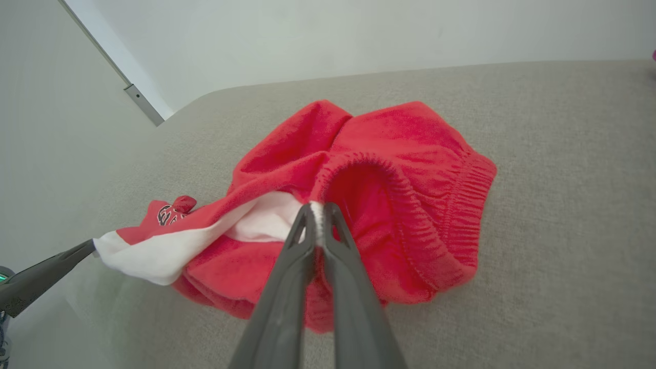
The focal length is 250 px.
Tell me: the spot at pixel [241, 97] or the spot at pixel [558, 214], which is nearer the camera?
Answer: the spot at pixel [558, 214]
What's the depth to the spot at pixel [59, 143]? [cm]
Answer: 85.6 cm
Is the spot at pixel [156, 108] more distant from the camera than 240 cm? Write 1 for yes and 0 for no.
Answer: 0
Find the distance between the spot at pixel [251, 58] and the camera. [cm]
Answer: 71.5 cm
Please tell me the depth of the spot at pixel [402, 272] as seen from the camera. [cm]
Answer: 12.8 cm
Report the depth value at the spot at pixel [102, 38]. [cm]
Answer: 95.6 cm
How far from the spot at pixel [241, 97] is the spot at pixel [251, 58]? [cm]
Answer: 28.9 cm
